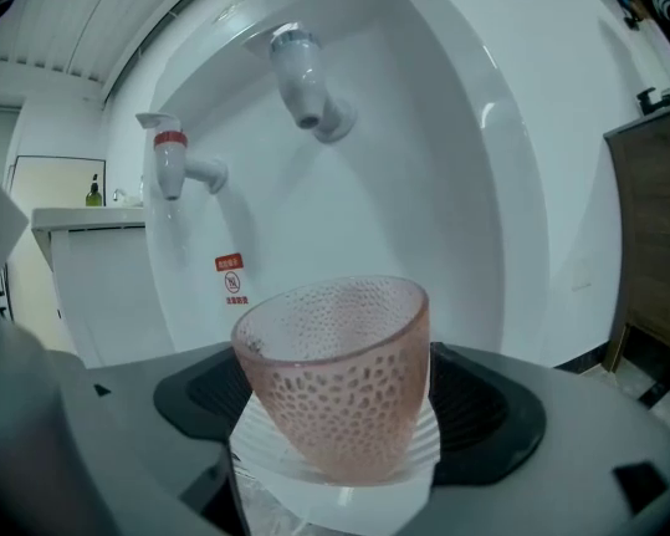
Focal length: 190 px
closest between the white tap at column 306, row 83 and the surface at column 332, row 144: The white tap at column 306, row 83
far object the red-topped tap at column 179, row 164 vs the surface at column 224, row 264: The surface at column 224, row 264
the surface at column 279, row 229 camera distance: 125 mm
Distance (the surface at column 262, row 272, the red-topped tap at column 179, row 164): 99 mm
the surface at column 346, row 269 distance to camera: 114 mm
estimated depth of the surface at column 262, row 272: 135 mm
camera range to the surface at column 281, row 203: 120 mm
